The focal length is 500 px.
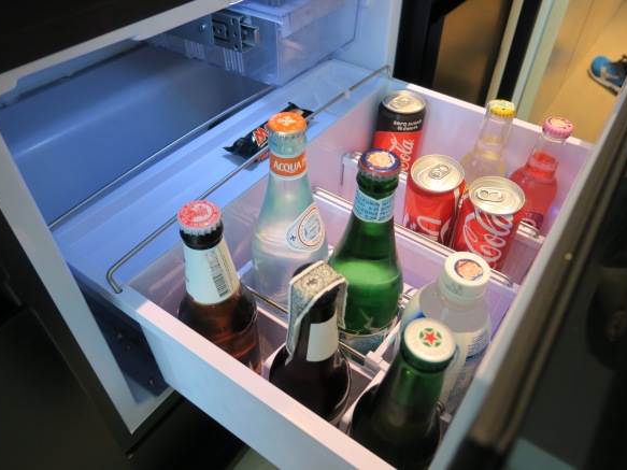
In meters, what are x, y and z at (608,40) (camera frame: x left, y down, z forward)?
(-1.54, -1.01, 2.57)

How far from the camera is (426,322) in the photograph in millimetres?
386

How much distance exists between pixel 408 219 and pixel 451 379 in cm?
26

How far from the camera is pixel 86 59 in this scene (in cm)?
89

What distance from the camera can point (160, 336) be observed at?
49 cm

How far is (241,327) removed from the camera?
0.58 metres

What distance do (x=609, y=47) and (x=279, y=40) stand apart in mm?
2445

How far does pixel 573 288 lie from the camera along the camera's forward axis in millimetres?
243

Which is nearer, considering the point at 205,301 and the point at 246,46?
the point at 205,301

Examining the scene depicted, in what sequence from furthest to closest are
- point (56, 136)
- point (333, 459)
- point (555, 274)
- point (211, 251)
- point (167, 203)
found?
point (56, 136)
point (167, 203)
point (211, 251)
point (333, 459)
point (555, 274)

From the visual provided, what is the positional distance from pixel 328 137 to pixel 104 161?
1.34 ft

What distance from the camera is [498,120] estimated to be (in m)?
0.68

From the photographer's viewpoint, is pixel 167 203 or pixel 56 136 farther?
pixel 56 136

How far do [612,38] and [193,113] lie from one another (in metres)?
2.54

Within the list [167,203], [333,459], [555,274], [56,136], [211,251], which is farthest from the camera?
[56,136]

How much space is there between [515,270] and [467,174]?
0.53 ft

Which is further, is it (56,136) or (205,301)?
(56,136)

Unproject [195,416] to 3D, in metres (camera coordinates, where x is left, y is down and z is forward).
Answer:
(0.19, 0.29, 0.79)

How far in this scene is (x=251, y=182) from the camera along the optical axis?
0.63 m

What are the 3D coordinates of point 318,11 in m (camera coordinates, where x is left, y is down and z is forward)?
(-0.01, -0.32, 0.72)

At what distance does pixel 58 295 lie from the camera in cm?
44

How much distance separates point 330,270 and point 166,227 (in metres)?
0.21

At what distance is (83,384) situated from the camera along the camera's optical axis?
52 centimetres
